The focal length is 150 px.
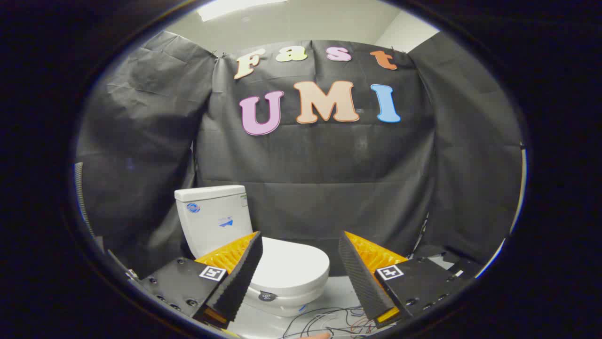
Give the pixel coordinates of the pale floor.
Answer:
(345, 294)

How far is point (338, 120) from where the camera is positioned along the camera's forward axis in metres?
0.78

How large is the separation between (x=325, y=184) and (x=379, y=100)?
66.1 centimetres

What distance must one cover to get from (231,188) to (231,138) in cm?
41.3

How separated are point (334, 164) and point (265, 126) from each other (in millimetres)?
472

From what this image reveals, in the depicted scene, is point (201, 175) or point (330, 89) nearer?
point (330, 89)

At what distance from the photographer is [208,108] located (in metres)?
0.87

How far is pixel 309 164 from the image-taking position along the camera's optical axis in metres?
0.84

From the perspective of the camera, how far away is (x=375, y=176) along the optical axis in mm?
794

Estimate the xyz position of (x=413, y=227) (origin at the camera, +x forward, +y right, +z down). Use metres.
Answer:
(0.745, 0.696, 0.378)

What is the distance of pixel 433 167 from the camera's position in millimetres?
705

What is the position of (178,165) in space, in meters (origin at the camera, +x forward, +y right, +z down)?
(0.711, -0.773, -0.076)

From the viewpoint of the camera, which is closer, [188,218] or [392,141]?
[188,218]

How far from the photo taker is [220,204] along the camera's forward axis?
24.96 inches

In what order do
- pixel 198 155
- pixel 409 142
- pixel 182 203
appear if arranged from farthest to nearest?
1. pixel 198 155
2. pixel 409 142
3. pixel 182 203

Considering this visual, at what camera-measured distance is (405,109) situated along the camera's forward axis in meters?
0.70

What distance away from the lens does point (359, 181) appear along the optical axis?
0.81 metres

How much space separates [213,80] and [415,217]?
1839 mm
